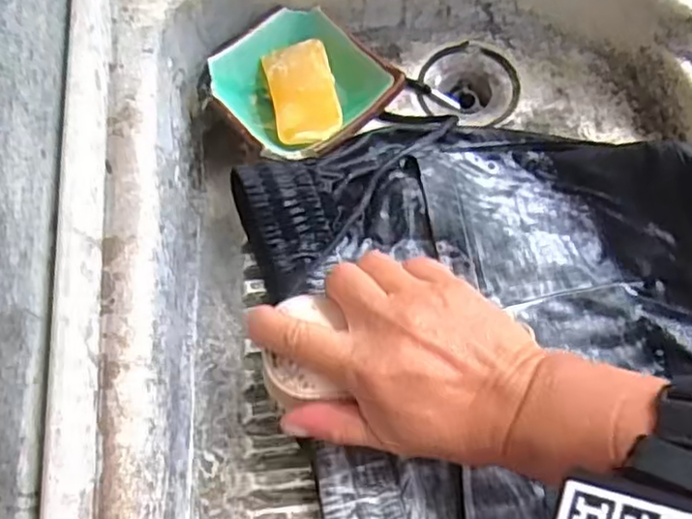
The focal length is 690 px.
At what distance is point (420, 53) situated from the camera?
0.48 m

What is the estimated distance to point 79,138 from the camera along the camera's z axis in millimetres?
368

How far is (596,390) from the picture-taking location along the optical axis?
0.28m

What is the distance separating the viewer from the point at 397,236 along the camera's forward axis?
397mm

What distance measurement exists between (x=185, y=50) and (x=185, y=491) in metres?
0.27

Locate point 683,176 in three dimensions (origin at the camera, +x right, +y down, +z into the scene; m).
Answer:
(0.182, -0.045, 0.374)

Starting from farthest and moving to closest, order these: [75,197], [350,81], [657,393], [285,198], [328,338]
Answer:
[350,81] > [285,198] > [75,197] > [328,338] > [657,393]

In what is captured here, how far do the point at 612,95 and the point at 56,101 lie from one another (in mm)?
343

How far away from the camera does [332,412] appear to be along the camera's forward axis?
1.050 feet

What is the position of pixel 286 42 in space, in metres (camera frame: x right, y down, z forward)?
(-0.038, -0.141, 0.452)

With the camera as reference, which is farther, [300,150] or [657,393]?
[300,150]

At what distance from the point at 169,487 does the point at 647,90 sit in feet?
1.23

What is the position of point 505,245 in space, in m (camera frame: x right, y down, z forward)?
(0.089, -0.008, 0.388)

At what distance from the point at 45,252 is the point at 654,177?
0.33 m

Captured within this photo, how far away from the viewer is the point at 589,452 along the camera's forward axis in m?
0.27

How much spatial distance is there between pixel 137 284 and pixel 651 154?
286 mm

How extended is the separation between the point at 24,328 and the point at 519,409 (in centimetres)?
22.6

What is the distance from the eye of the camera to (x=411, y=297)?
31.7 centimetres

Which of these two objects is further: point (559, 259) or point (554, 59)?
point (554, 59)

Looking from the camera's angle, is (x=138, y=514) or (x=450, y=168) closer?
(x=138, y=514)

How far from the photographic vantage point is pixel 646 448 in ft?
0.79

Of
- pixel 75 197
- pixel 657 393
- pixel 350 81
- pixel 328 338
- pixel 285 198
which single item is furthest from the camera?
pixel 350 81

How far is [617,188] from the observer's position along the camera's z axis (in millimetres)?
394
